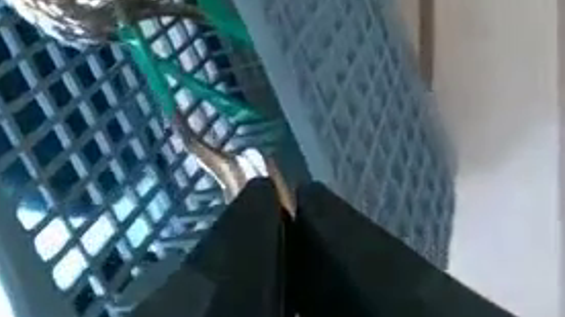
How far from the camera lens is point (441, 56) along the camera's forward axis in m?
0.282

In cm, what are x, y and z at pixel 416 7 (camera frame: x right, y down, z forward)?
(5.5, -6.2, 27.4)

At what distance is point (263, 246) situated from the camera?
8.1cm

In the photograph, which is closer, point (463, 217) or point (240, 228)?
point (240, 228)

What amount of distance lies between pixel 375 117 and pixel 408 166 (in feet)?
0.097

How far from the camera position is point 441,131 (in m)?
0.289

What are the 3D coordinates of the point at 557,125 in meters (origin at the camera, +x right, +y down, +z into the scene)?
(0.112, -0.014, 0.283)

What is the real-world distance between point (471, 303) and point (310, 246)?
24 millimetres

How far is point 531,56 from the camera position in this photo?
0.888 feet

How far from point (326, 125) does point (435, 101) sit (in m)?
0.125

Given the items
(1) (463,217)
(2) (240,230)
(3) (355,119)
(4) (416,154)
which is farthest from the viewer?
(1) (463,217)

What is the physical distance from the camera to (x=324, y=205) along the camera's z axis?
9.5cm

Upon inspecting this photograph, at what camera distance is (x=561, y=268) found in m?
0.318

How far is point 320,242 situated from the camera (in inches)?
3.33

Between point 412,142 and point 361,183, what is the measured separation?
5.9 centimetres

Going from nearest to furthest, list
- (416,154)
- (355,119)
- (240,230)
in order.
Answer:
(240,230) < (355,119) < (416,154)

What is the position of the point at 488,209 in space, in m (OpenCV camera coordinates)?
(0.092, 0.022, 0.314)

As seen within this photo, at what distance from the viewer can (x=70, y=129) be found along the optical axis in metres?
0.215

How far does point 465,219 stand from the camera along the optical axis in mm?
320

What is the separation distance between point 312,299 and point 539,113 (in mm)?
221

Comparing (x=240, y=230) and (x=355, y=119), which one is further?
(x=355, y=119)

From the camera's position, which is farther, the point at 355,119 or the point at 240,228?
the point at 355,119

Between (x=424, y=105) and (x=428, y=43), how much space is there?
2.7 cm
